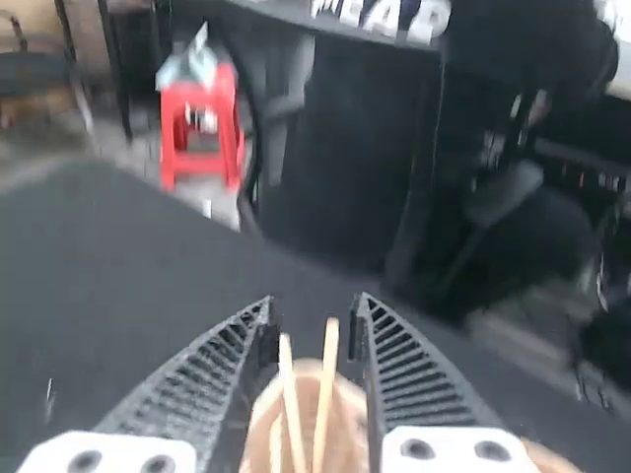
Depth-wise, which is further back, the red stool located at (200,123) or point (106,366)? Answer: the red stool located at (200,123)
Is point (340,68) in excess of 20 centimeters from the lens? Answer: yes
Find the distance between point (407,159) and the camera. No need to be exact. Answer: ~62 centimeters
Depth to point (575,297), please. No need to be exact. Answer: ~125 centimeters
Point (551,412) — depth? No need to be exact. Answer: ~36 centimeters
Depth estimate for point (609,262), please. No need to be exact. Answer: ~120 centimeters
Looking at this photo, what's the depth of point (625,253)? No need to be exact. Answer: ~116 centimeters
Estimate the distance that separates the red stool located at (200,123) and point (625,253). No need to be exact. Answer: ~129 centimeters
